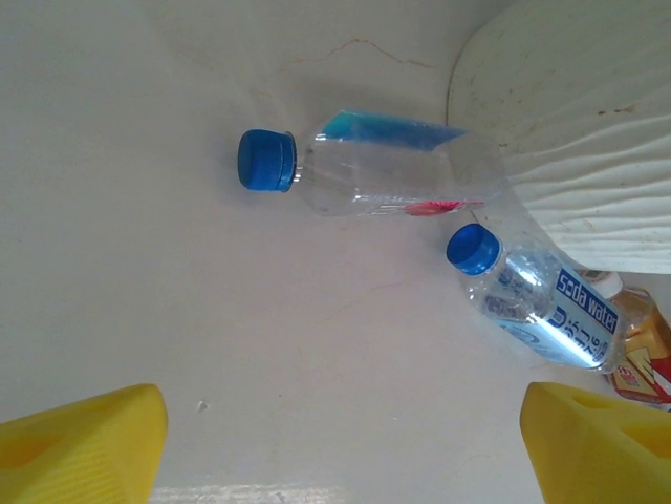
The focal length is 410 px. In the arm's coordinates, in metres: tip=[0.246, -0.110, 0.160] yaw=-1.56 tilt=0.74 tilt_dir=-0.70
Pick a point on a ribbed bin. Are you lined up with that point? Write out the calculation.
Ribbed bin: pixel (587, 137)
Going straight down, the gripper lands at: (204, 340)
Error right in the picture ≈ 0.173 m
Error up in the picture ≈ 0.104 m
Picture right, in the arm's axes = (cos(yaw), sin(yaw)) = (cos(-1.56), sin(-1.56)) = (0.011, -1.000)
Picture up, in the arm's axes = (-sin(yaw), cos(yaw)) = (1.000, 0.011)
Move = error right * picture right + error up * picture up = 0.173 * (0.011, -1.000) + 0.104 * (1.000, 0.011) = (0.106, -0.172) m
Target = tip + move = (0.246, -0.110) + (0.106, -0.172) = (0.352, -0.282) m
Distance to move = sqrt(0.106^2 + (-0.172)^2) = 0.202 m
Lined up (within 0.02 m)? 0.202 >= 0.02, so no
